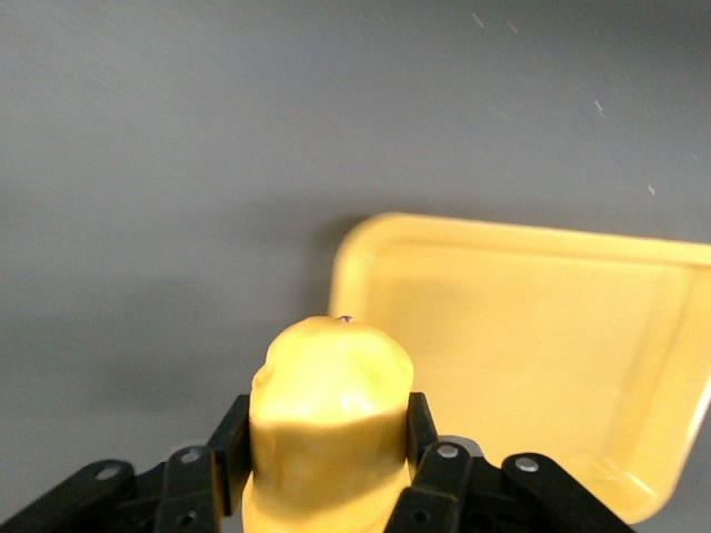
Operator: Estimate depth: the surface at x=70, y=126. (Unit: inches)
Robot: 9.3
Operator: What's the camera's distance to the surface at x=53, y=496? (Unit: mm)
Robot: 98
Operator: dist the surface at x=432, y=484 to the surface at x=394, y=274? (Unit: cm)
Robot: 19.9
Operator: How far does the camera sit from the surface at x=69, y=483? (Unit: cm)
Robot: 10.3
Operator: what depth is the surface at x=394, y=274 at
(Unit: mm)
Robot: 293
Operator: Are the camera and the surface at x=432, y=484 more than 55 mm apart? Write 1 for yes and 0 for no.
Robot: 1
